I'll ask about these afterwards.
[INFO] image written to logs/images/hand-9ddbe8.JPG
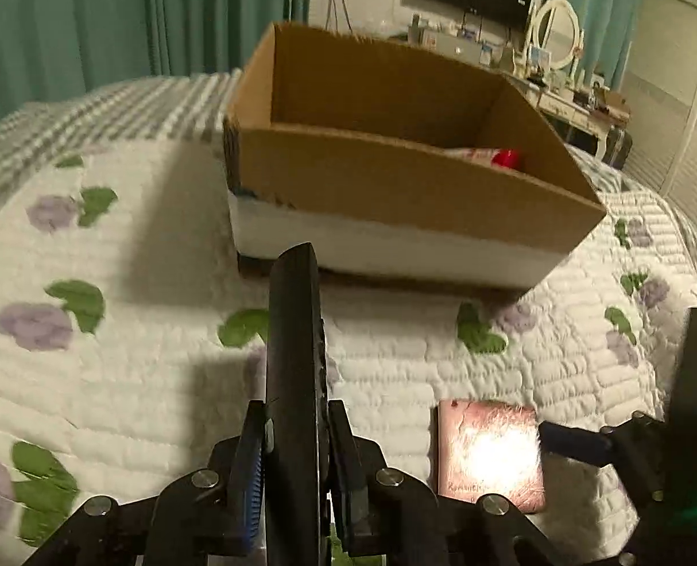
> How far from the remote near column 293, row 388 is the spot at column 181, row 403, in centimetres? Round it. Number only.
8
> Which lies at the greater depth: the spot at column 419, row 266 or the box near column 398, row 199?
spot at column 419, row 266
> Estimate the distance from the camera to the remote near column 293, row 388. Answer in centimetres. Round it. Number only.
10
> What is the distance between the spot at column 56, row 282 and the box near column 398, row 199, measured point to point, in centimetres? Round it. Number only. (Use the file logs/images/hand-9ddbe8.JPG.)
20
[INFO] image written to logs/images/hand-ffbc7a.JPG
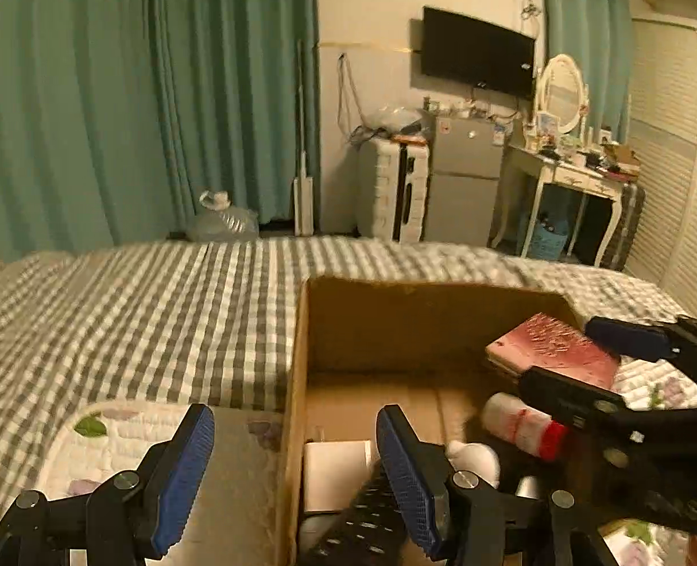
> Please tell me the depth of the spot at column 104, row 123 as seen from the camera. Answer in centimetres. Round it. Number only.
112
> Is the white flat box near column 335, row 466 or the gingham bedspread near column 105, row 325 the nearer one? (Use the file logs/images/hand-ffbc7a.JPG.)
white flat box
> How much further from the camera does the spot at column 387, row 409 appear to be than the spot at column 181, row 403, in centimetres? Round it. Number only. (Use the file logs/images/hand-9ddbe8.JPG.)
3
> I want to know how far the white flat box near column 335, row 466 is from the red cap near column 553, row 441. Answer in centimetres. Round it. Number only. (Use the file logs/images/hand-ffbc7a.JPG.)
16
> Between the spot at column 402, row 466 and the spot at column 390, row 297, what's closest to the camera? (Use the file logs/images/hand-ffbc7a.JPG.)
spot at column 402, row 466
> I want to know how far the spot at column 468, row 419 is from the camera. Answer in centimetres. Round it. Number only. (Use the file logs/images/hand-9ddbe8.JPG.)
18
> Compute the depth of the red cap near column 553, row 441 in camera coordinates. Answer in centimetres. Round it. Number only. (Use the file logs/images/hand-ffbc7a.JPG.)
20
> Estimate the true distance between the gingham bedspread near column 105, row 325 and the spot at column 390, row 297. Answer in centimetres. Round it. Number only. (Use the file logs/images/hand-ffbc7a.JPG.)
28
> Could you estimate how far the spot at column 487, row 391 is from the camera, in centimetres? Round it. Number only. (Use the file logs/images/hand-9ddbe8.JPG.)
19
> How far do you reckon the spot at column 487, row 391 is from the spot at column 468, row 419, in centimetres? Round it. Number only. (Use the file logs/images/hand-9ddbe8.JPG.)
3
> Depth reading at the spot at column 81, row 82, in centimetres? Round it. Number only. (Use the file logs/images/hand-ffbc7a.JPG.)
90
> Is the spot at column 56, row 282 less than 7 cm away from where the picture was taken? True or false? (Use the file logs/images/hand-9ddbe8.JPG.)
False
